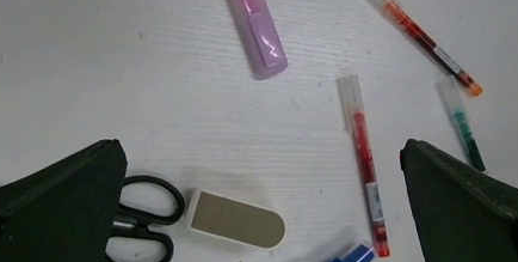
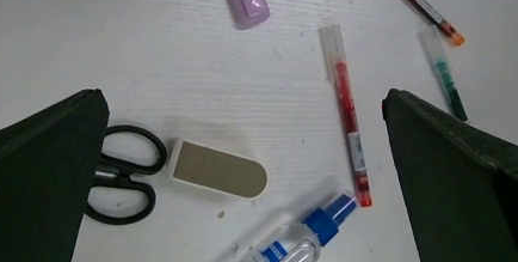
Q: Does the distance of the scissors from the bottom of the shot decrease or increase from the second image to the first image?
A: Decrease
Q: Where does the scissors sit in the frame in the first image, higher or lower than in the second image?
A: Lower
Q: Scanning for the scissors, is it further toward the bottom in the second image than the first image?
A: No
